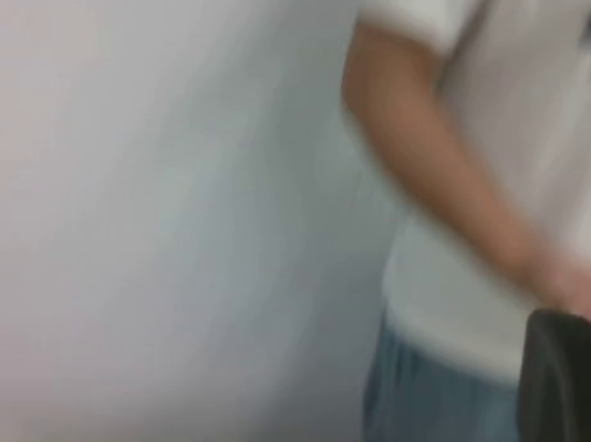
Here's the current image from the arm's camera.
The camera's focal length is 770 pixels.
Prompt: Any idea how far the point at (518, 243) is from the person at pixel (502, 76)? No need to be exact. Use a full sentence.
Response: The person at pixel (502, 76) lies at a distance from the point at (518, 243) of about 13 centimeters.

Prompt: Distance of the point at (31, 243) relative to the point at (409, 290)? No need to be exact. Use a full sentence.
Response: Taking depth into account, the point at (409, 290) and the point at (31, 243) are 40 centimeters apart.

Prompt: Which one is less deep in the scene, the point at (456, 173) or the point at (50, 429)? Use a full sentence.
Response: Weighing the point at (456, 173) against the point at (50, 429) for camera distance, the nearer is the point at (456, 173).

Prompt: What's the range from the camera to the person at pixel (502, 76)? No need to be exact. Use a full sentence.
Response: The picture puts the person at pixel (502, 76) at a depth of 61 centimeters.

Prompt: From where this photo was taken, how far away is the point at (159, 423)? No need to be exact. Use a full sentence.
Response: From where the picture was taken, the point at (159, 423) is about 98 centimeters away.

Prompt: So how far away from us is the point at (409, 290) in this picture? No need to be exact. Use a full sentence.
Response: In this image, the depth of the point at (409, 290) is roughly 77 centimeters.

